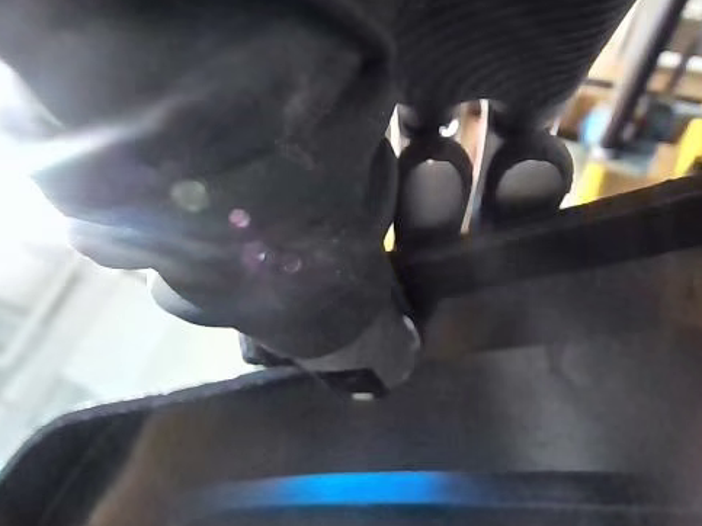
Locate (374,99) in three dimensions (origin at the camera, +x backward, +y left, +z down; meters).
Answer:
(-0.067, -0.004, -0.024)

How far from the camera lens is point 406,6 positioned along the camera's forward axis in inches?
2.97

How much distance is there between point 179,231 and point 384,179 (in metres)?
0.035

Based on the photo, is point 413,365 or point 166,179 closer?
point 166,179

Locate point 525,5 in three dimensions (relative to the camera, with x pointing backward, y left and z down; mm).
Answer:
(-81, -31, -46)

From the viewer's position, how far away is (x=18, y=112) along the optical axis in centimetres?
4.9

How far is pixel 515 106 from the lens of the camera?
96mm

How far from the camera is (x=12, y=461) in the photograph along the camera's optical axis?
0.514 feet

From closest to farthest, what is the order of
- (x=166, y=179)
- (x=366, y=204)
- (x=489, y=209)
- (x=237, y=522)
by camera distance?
(x=166, y=179) < (x=366, y=204) < (x=489, y=209) < (x=237, y=522)

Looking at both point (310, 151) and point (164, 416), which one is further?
point (164, 416)

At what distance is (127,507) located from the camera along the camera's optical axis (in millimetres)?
170

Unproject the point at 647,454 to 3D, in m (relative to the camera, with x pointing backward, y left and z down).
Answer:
(-0.113, -0.078, 0.050)

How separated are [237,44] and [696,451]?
5.40 inches

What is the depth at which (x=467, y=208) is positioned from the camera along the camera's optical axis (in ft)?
0.358

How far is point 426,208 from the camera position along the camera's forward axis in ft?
0.351

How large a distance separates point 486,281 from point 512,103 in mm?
48

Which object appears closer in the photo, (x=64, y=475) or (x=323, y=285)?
(x=323, y=285)

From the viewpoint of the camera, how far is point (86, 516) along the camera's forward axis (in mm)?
161

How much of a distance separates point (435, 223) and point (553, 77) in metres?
0.039

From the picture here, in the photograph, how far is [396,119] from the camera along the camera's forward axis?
10.2 centimetres

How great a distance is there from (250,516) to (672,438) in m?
0.130

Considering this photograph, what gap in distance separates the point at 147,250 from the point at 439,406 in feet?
0.340

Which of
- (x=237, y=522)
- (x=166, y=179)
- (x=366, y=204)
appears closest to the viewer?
(x=166, y=179)
